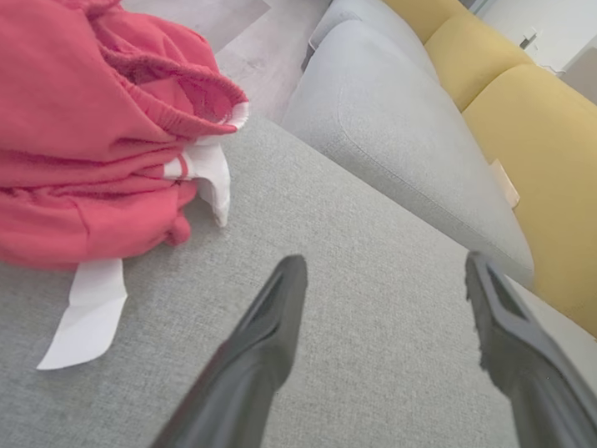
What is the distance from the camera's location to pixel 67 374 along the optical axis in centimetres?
18.1

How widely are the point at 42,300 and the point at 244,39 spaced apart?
1685 millimetres

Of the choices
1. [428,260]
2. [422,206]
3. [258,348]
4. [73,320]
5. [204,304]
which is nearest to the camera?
[258,348]

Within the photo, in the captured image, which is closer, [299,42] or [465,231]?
[465,231]

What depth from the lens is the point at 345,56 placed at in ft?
3.41

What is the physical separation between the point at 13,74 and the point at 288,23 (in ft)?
7.57

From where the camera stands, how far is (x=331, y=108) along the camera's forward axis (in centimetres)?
73.6

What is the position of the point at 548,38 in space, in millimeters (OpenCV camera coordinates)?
(1286, -977, 1905)

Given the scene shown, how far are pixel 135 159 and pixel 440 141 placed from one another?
2.554 feet

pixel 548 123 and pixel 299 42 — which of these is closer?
pixel 548 123

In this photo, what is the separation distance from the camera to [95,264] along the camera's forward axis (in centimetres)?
20.2

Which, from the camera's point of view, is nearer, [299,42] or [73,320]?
[73,320]

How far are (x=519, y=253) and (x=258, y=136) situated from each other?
0.62 m

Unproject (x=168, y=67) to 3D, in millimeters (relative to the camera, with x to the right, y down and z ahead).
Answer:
(-66, -81, 228)

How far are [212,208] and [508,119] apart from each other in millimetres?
1315

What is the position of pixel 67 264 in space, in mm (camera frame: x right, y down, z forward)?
(-101, 18, 202)

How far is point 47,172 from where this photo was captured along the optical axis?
184 millimetres

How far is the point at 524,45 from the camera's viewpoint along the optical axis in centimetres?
209.1

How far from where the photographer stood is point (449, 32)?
2320mm

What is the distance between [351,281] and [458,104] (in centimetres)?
163.2

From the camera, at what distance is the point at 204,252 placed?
0.26 metres

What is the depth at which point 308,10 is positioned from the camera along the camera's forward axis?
109.70 inches

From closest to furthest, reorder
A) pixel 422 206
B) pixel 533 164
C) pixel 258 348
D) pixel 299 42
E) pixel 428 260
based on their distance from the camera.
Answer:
pixel 258 348 → pixel 428 260 → pixel 422 206 → pixel 533 164 → pixel 299 42
